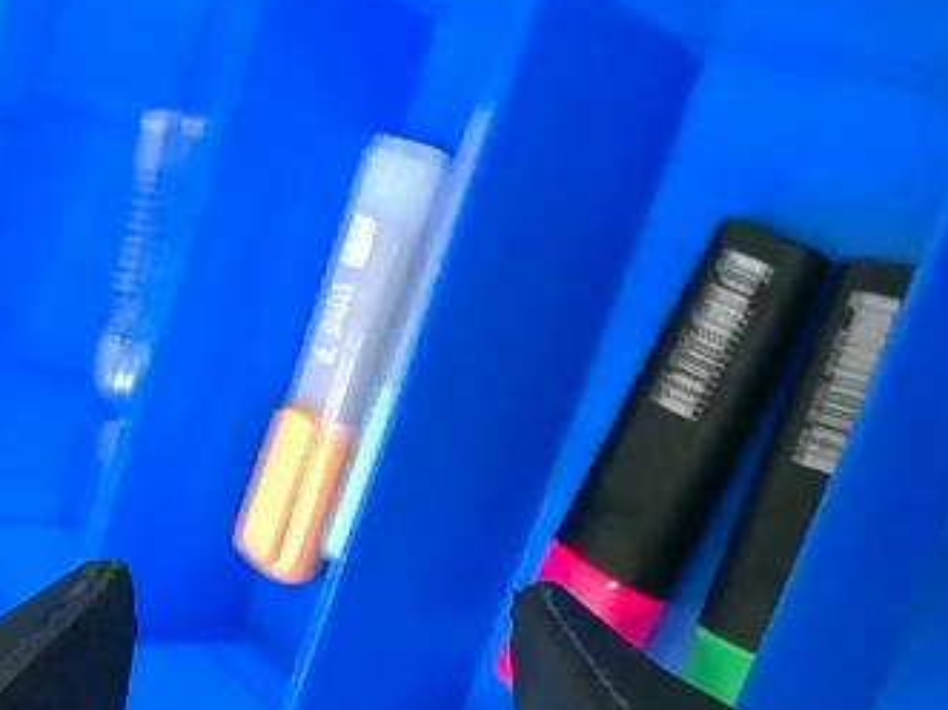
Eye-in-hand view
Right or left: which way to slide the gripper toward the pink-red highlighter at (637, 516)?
right

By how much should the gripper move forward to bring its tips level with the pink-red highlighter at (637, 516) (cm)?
about 5.3 cm

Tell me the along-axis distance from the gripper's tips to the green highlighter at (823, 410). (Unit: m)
about 0.055 m

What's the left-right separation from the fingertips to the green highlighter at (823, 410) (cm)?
8.8 cm right

